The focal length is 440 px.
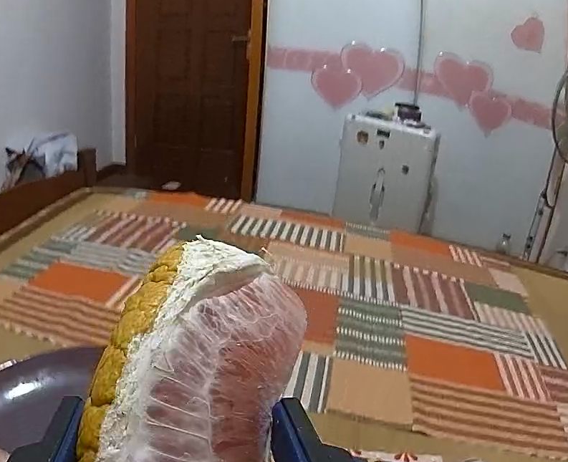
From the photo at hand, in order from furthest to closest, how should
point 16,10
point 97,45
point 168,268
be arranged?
point 97,45 → point 16,10 → point 168,268

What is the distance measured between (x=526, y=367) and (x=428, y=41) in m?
1.573

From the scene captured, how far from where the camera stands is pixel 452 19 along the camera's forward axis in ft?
5.800

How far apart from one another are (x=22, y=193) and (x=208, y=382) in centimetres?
109.1

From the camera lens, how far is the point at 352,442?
50.0 cm

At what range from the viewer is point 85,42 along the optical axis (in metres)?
2.243

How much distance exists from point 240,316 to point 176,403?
0.101ft

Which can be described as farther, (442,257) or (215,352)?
(442,257)

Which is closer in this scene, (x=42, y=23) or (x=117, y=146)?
(x=42, y=23)

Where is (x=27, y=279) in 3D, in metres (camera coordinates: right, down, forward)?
(-0.489, 0.084, 0.747)

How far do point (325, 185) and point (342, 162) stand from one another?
1.248ft

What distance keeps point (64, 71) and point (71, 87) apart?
0.126 metres

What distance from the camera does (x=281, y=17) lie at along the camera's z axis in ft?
6.199

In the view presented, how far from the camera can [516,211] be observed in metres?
1.977

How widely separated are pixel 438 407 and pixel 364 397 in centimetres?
11.8

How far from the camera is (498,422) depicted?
0.565 metres

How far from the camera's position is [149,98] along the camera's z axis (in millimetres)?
2670

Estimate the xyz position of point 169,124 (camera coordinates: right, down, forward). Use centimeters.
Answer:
(-69.8, -68.8, 270.9)

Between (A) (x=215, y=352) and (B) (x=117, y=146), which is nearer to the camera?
(A) (x=215, y=352)

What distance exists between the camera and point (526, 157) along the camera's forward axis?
74.57 inches

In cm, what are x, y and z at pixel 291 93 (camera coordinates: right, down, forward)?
(5.8, -63.6, 199.7)

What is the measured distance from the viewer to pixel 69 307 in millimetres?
683

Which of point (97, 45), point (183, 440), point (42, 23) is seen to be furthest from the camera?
point (97, 45)
